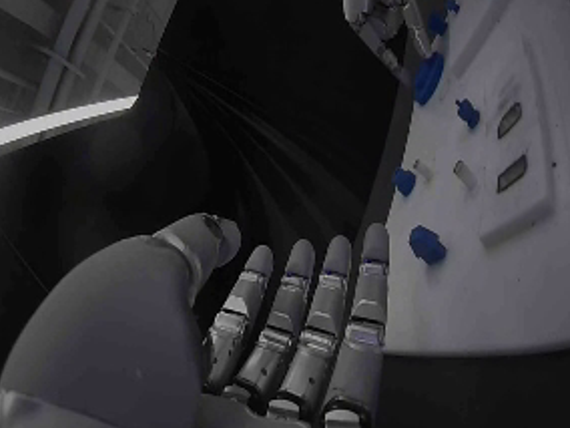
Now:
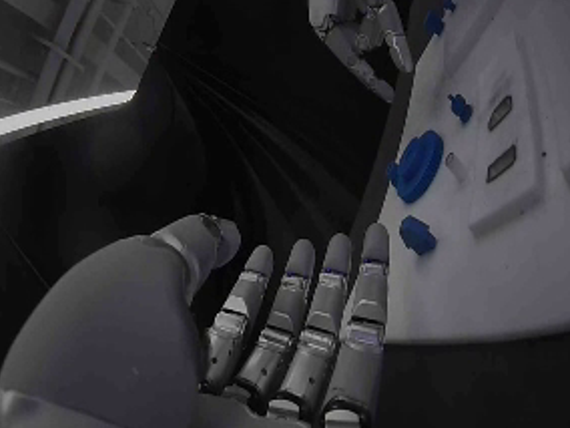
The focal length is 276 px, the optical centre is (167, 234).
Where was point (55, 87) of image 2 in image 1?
[56, 95]
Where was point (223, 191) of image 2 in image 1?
[226, 196]
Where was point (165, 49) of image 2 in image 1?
[165, 54]
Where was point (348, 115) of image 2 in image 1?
[349, 116]
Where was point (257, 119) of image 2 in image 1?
[259, 123]
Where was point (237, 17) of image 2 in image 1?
[237, 20]
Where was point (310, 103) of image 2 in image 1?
[311, 105]
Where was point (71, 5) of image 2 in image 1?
[70, 12]
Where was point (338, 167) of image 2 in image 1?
[340, 169]
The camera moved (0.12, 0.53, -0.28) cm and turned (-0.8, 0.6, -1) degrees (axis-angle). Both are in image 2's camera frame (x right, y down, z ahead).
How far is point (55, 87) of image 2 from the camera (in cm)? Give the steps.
In image 1: (56, 95)
Lens distortion: too large to triangulate
Depth by eye ≈ 247.0 cm
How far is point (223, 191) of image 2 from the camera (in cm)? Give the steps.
In image 1: (226, 196)
Lens distortion: too large to triangulate
Depth by eye ≈ 128.6 cm
